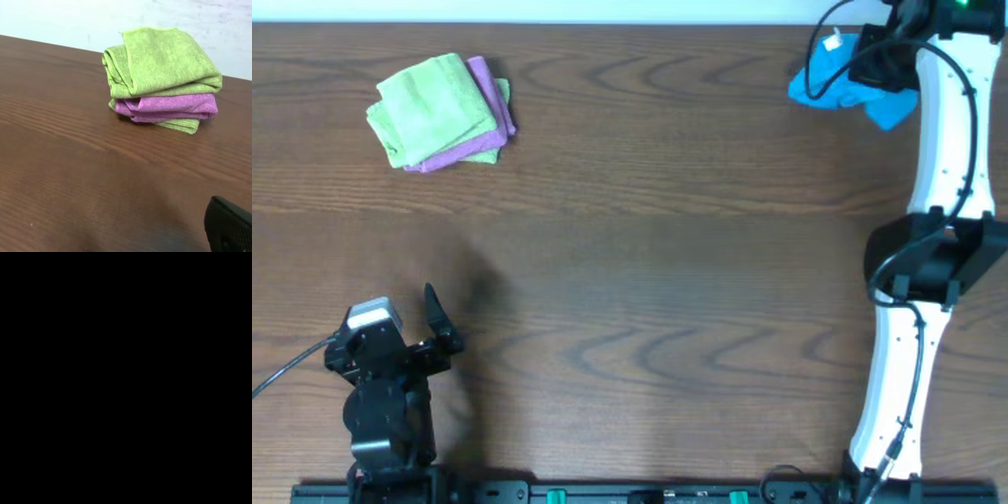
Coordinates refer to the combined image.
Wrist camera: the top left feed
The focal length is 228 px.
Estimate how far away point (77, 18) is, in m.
0.622
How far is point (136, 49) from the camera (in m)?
0.336
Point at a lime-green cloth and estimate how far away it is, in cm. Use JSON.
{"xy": [164, 59], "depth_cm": 32.7}
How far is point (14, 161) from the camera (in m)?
0.310
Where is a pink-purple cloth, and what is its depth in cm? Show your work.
Location: (175, 107)
Endpoints: (115, 111), (216, 105)
Apparent span = √((216 − 115)² + (111 − 105)²) = 101 px
True span ≈ 14.8 cm
Depth = focal length × true span ÷ apparent span = 228 × 14.8 ÷ 101 = 33.4 cm
